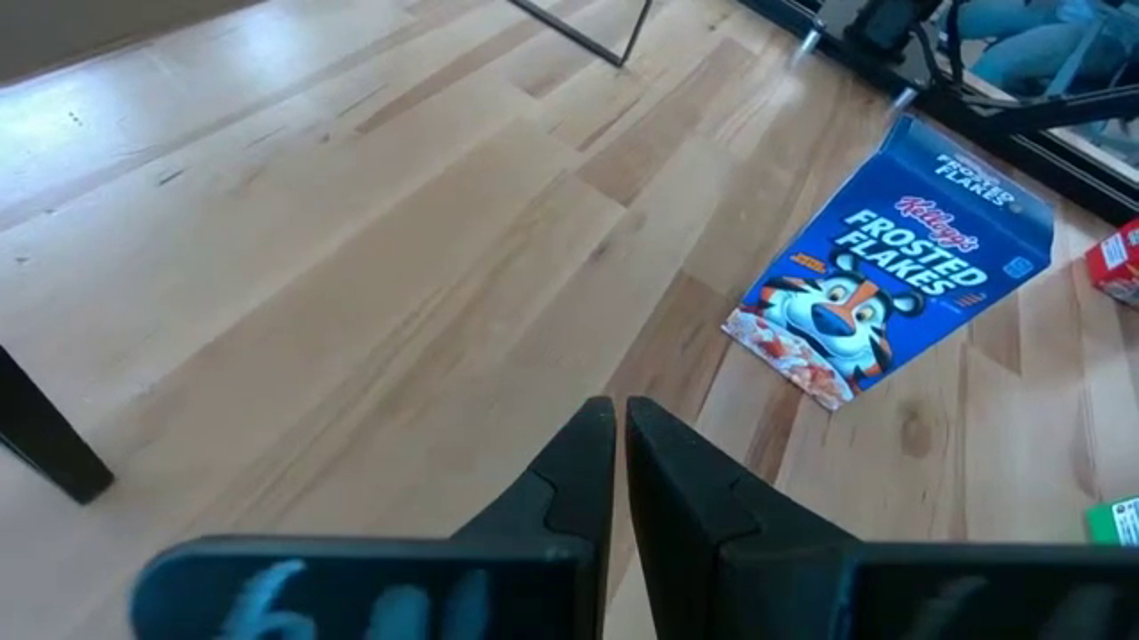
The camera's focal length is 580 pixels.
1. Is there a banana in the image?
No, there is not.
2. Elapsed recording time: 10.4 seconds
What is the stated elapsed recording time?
The stated elapsed recording time is 10.4 seconds.
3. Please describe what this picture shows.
A dark two-fingered gripper is held over a light wooden surface on which a blue cereal box lies, with parts of a red item and a green item visible at the right edge.
4. How long does the blue box at pixel (892, 267) measure from end to end?
0.125 metres
5. Tell me if the blue box at pixel (892, 267) is wider than 0.05 metres. Return a boolean.
true
6. Guess how far the blue box at pixel (892, 267) is from the lens.
0.234 metres
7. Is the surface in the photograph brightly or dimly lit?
Brightly lit.
